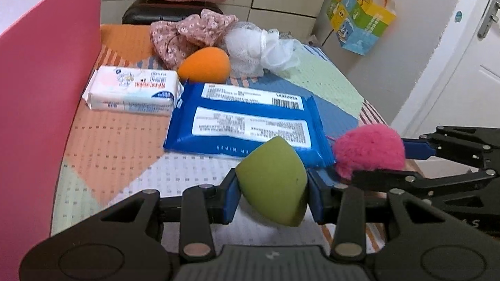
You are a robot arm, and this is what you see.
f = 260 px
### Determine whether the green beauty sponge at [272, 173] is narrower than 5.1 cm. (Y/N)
Y.

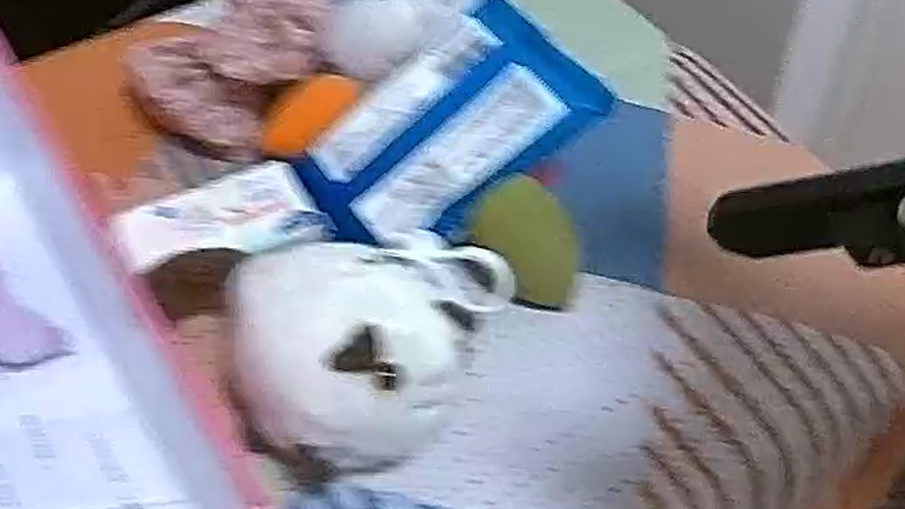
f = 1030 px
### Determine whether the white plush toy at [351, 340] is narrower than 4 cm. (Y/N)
N.

